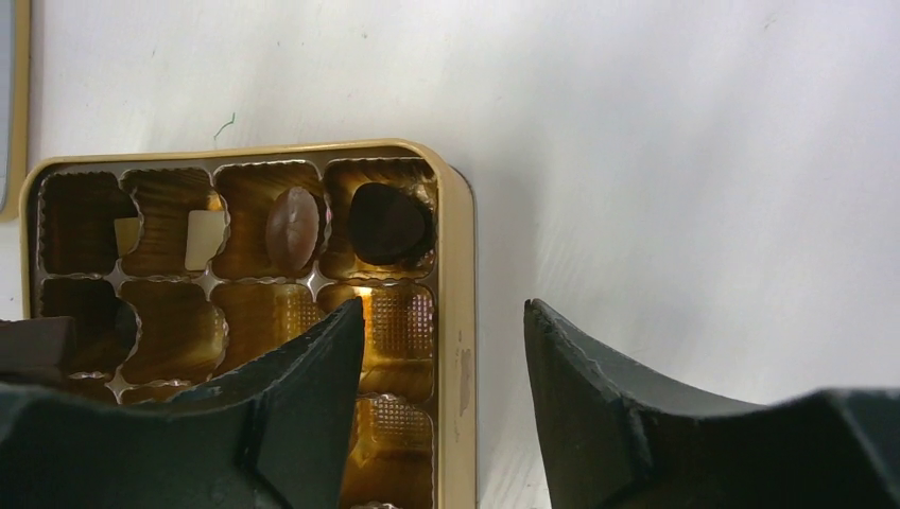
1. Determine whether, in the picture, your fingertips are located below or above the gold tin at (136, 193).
below
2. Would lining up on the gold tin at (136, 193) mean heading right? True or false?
false
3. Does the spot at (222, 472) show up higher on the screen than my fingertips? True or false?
false
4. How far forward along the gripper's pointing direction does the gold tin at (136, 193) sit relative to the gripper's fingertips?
2.1 inches
